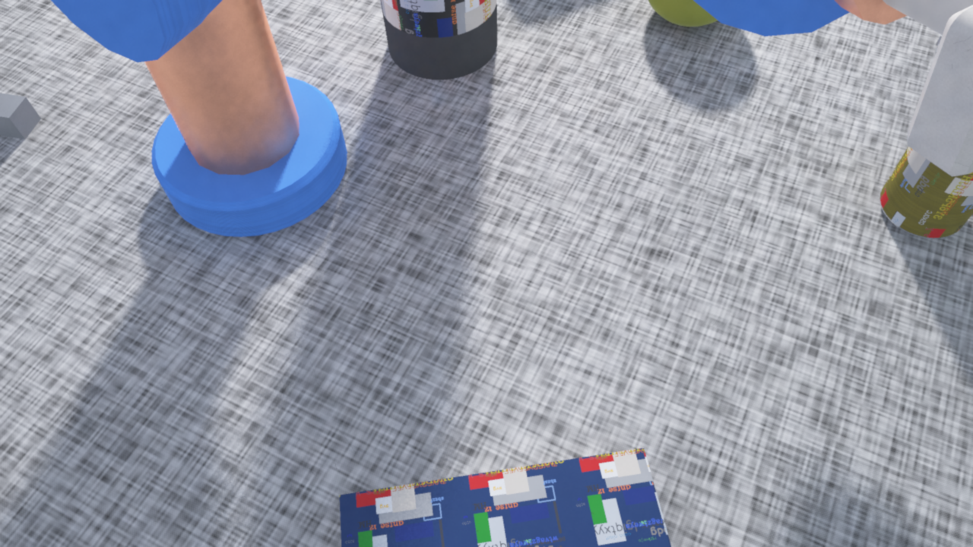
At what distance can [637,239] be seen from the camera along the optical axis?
49.5 centimetres

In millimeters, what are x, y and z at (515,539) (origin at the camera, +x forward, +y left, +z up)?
(365, -14, -128)

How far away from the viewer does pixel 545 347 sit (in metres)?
0.452

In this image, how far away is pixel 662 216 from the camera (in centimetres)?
50.5

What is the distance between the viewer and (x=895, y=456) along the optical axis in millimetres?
409

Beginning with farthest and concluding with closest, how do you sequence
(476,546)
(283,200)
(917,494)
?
1. (283,200)
2. (917,494)
3. (476,546)

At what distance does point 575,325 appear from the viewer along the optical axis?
460 mm

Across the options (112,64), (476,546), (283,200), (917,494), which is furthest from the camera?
(112,64)

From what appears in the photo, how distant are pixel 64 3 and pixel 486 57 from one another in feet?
0.971

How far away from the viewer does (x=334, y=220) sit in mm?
511

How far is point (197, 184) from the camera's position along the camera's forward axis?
0.486m

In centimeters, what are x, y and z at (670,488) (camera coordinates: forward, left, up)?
(40.3, -9.8, -11.5)

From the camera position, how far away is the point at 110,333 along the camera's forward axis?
46.6cm

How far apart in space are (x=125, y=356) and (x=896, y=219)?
0.490m

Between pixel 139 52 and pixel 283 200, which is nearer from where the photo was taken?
pixel 139 52

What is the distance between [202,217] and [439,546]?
0.865 ft

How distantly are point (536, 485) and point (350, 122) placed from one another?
311 mm

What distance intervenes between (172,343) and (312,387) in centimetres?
9.5

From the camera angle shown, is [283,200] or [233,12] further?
[283,200]

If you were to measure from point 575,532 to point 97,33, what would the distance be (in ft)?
1.152

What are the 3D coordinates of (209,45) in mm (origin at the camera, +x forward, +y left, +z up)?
(408, 149, 123)

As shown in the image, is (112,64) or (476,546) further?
(112,64)

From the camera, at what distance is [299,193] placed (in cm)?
48.8
